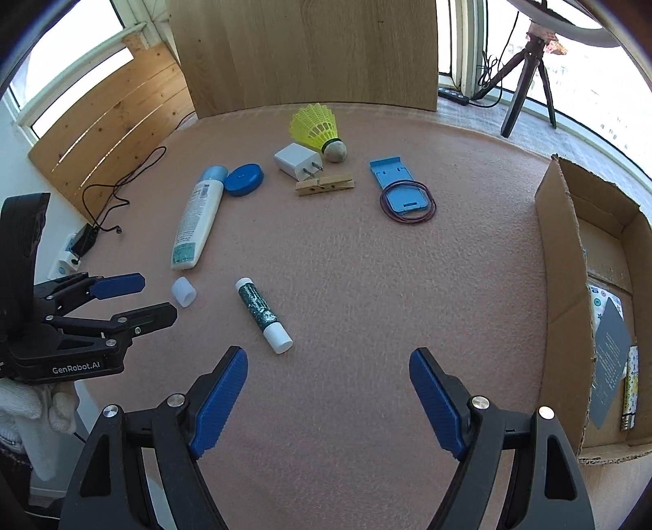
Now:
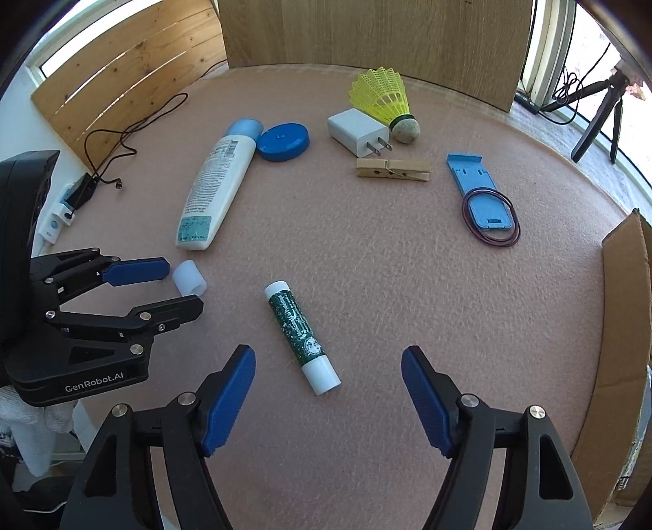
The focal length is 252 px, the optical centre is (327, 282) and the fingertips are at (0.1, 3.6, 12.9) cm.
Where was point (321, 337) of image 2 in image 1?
[277, 312]
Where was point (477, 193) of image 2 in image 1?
[394, 187]
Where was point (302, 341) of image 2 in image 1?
[261, 313]
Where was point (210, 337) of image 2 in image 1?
[199, 330]
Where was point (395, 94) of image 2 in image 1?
[322, 124]
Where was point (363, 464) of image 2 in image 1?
[320, 409]
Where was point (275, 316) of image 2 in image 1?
[243, 302]
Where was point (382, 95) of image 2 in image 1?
[312, 127]
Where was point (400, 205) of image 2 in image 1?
[331, 210]
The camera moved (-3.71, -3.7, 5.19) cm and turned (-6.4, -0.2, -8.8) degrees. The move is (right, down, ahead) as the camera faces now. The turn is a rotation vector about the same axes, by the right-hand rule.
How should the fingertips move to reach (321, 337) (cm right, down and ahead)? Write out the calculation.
In image 1: (277, 312)
Lens distortion: small
Without the rotation = (277, 312) rotated by (6.4, 0.2, 8.8) degrees = (276, 276)
Parallax in y = 276 - 337 = -61 px
Pixels from centre = 276 - 282 = -6 px
Depth = (focal length * move down - pixels from centre * move ahead) / parallax = (252 * (-3.7) - (-6) * 5.19) / (-61) = (-932.4 - (-31.14)) / (-61) = -901.26 / (-61) = 14.8 cm
Right of the camera = (x - centre x) * depth / focal length = (321 - 327) * 14.8 / 252 = -0.4 cm
Down from the camera = (y - centre y) * depth / focal length = (337 - 282) * 14.8 / 252 = 3.2 cm
Offset = (right, down, depth) - fingertips = (-0.4, 3.2, 14.8) - (0.1, 3.6, 12.9) = (-0.5, -0.4, 1.9) cm
Would closing now pinch that exact spot? no
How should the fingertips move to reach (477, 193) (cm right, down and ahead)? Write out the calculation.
In image 1: (394, 187)
Lens distortion: too large to triangulate
Estimated depth ≈ 16.3 cm
Right of the camera ≈ 11.8 cm
Down from the camera ≈ -7.0 cm
Offset = (right, down, depth) - fingertips = (11.8, -7.0, 16.3) - (0.1, 3.6, 12.9) = (11.7, -10.6, 3.4) cm
Would closing now pinch that exact spot? no
